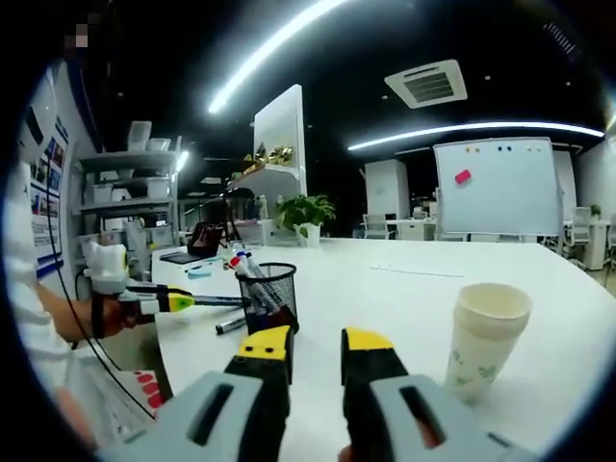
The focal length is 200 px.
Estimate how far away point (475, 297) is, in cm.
13.1
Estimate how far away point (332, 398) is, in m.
0.142
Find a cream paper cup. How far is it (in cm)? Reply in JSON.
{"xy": [475, 317], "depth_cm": 9.8}
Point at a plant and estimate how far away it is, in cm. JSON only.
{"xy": [300, 211], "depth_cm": 111.9}
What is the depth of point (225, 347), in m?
0.224
